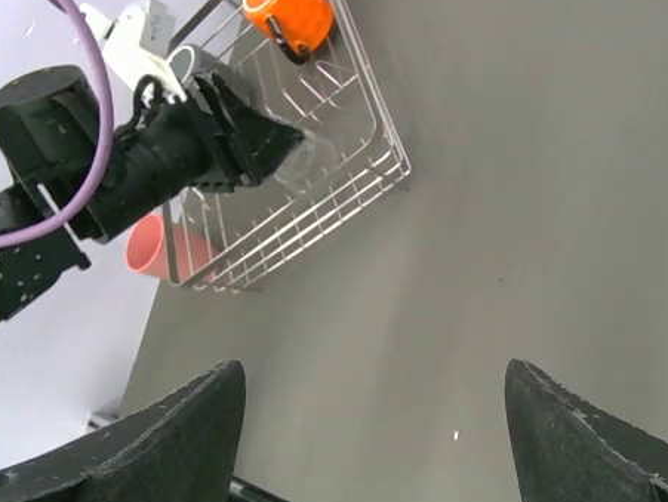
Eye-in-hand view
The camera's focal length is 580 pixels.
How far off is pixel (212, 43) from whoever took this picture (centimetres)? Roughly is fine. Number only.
100
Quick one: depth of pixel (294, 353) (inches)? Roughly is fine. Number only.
27
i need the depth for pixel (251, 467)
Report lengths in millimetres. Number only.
662
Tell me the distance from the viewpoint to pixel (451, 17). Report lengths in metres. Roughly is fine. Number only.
0.68
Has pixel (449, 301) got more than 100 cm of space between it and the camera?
No
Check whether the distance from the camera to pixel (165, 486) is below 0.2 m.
Yes
